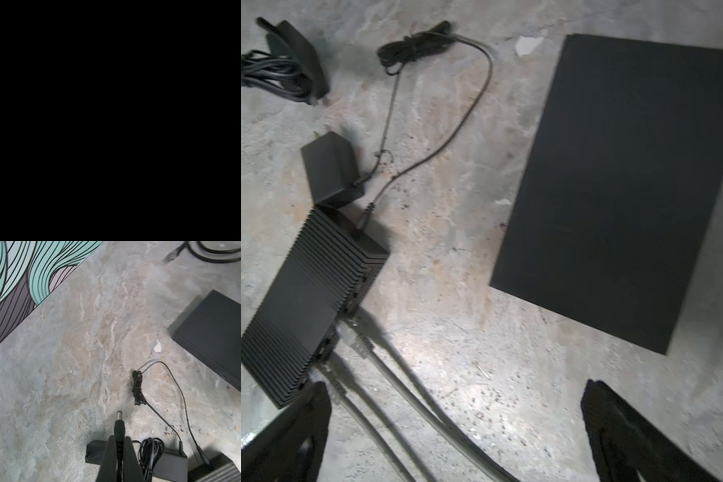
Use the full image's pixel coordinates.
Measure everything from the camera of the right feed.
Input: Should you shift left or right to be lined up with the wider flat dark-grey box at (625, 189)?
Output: right
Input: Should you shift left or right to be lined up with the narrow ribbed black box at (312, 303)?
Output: left
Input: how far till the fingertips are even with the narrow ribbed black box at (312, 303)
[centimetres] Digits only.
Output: 11.0
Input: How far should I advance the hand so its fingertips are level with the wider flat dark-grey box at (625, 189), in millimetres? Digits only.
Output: 92
